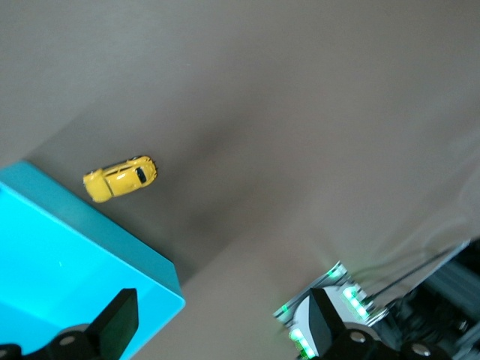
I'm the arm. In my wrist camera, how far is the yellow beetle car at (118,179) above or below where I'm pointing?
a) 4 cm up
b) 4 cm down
a
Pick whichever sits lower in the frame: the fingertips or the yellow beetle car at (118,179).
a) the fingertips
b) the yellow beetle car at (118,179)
a
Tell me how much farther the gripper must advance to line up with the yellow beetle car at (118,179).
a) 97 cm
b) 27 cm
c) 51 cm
b
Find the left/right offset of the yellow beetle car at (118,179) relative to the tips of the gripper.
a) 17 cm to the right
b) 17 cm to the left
b
